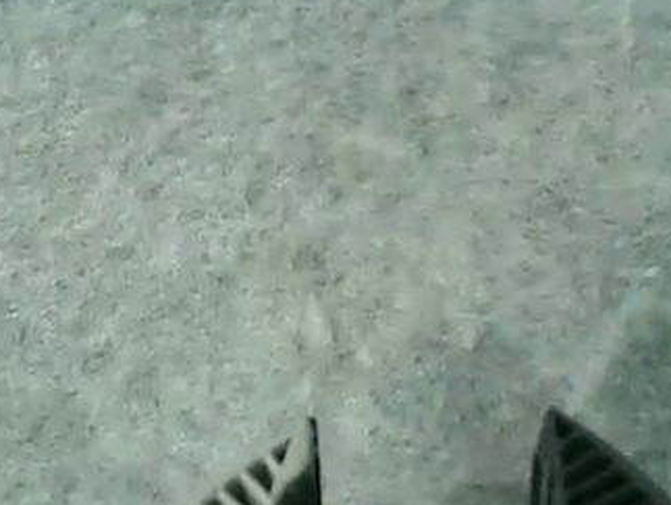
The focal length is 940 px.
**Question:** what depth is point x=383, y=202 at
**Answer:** Point x=383, y=202 sits about 22.1 centimetres away.

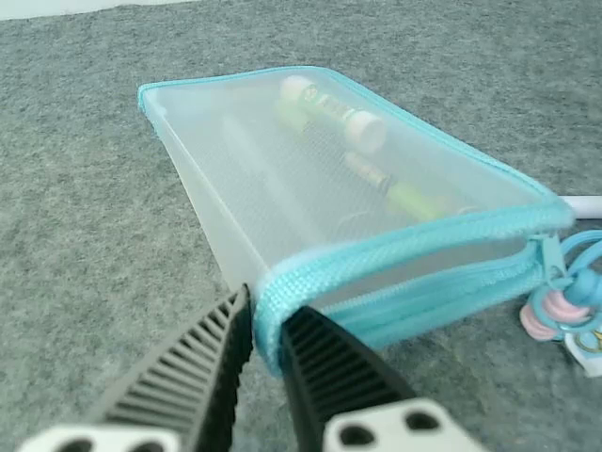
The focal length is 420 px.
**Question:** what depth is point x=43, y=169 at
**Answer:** Point x=43, y=169 sits about 24.7 centimetres away.

